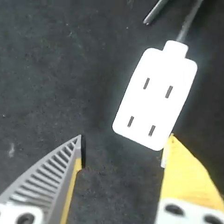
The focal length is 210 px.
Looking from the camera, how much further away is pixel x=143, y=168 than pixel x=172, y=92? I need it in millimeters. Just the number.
27
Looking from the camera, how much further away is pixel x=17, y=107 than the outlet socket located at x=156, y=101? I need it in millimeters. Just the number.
30
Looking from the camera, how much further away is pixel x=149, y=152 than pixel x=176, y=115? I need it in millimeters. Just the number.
25
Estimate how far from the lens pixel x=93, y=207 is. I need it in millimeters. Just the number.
149
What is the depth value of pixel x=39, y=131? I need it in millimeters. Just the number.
145
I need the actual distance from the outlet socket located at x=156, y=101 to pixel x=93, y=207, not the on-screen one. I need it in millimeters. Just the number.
88
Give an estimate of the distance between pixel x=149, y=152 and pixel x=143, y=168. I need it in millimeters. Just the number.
11
